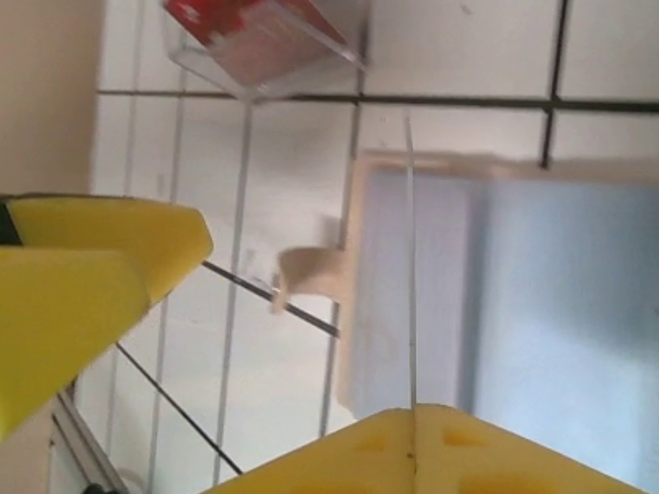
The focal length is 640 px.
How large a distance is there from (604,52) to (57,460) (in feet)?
2.25

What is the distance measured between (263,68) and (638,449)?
21.9 cm

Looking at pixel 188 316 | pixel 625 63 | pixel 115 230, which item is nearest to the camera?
pixel 625 63

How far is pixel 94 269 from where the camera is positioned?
0.464 ft

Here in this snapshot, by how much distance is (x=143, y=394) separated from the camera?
1.589 ft

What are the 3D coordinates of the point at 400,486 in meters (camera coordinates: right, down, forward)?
(0.008, 0.026, 0.069)

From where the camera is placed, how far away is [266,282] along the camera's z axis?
33.0 centimetres

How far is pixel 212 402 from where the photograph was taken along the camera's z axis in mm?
383

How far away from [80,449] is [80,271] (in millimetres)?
543

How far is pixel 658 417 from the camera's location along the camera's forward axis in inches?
5.96

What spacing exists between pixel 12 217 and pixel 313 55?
0.13 meters

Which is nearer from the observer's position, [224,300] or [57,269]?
[57,269]

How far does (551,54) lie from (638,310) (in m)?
0.08

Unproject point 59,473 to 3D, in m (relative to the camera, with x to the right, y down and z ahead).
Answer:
(-0.267, 0.225, 0.684)

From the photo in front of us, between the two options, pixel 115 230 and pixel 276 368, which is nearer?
pixel 115 230

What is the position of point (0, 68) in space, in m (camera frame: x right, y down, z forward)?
(-0.301, -0.165, 0.613)

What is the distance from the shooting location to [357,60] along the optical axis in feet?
0.85

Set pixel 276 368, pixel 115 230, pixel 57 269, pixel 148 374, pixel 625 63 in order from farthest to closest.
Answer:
1. pixel 148 374
2. pixel 276 368
3. pixel 115 230
4. pixel 625 63
5. pixel 57 269

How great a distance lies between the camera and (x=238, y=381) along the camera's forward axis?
35.6 cm

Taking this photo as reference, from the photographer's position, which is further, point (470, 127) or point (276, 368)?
point (276, 368)

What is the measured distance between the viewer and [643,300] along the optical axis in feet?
0.50

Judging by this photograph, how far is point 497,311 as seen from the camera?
191mm

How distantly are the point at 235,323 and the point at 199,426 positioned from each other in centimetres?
8.2
